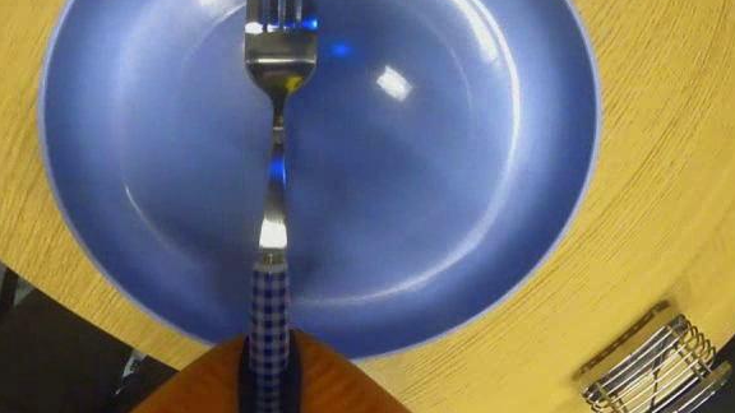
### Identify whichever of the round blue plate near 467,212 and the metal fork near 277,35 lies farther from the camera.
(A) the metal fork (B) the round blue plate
(B)

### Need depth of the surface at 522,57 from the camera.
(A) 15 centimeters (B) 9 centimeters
(A)

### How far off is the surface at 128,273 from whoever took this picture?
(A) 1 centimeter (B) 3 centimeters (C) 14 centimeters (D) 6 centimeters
(C)

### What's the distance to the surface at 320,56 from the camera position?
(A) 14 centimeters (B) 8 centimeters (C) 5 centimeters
(A)

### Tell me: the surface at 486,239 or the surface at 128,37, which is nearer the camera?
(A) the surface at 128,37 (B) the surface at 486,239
(A)

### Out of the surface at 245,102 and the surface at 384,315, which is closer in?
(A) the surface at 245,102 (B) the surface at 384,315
(A)

